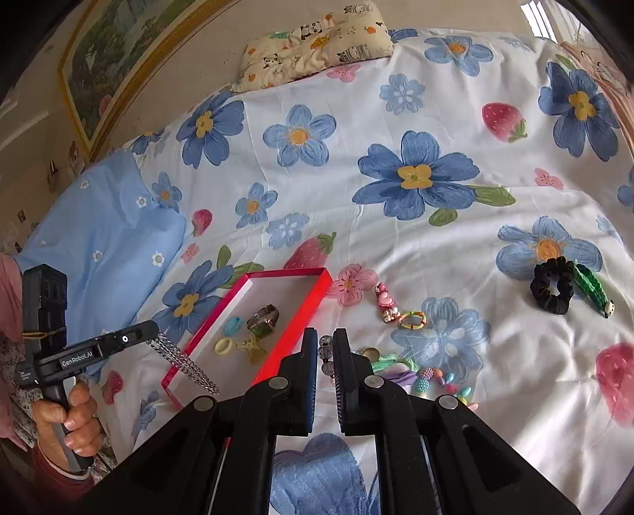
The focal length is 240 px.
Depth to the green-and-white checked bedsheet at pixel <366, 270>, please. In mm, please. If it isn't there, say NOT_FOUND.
NOT_FOUND

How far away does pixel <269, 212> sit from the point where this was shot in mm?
617 millimeters.

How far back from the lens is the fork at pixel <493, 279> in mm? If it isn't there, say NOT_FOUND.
NOT_FOUND

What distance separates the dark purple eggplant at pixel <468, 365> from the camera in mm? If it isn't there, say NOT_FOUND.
NOT_FOUND

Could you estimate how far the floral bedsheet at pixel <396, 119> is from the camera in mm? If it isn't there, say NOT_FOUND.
470 millimeters.

